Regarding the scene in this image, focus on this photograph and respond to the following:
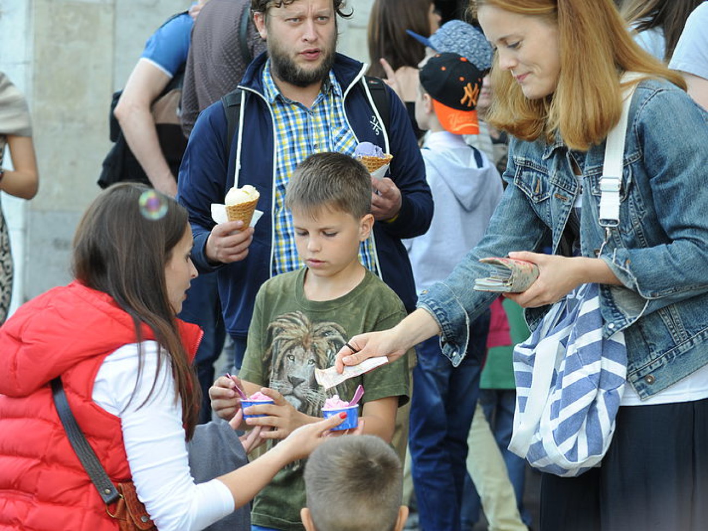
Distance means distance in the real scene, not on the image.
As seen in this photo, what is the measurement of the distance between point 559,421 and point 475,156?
2.59m

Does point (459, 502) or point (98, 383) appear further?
point (459, 502)

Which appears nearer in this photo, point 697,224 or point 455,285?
point 697,224

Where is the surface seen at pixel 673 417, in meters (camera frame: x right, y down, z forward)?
(0.83, 0.40, 2.76)

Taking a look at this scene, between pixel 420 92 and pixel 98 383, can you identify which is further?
pixel 420 92

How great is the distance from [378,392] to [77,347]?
41.2 inches

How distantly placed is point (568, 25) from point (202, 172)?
1707 mm

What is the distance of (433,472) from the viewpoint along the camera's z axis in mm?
4910

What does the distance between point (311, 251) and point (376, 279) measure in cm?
26

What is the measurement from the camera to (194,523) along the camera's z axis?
2797mm

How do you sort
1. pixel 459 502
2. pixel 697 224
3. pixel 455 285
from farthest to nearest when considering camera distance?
pixel 459 502
pixel 455 285
pixel 697 224

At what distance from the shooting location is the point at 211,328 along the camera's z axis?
17.4 ft

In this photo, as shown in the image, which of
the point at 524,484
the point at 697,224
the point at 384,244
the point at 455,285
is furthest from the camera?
the point at 524,484

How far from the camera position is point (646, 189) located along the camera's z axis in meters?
2.76

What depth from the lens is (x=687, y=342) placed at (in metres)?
2.74

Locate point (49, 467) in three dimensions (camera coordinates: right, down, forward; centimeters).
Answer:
(-78, 52, 271)

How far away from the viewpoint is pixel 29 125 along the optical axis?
17.1 feet

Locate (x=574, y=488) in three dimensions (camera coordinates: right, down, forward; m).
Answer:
(0.61, 0.62, 2.94)

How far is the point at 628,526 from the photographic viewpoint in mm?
2799

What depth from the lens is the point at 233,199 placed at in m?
3.69

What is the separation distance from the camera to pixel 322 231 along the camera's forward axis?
3.45 m

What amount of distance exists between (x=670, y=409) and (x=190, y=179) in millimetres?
2059

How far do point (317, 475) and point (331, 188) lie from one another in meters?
1.12
